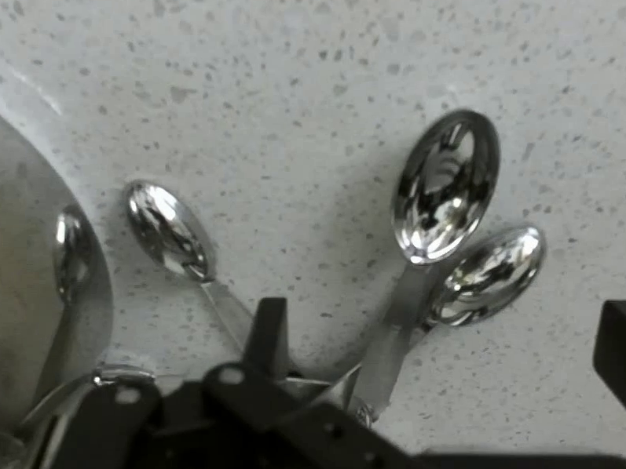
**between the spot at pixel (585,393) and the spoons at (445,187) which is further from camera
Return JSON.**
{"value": "spot at pixel (585,393)"}

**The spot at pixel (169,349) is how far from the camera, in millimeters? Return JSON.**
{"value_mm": 219}

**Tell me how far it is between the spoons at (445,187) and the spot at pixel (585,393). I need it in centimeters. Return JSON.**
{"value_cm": 13.9}

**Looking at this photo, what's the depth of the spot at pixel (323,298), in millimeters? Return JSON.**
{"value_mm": 212}

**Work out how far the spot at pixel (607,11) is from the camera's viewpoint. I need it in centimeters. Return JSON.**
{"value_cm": 16.6}

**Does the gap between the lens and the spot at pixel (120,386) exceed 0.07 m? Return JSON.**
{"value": true}

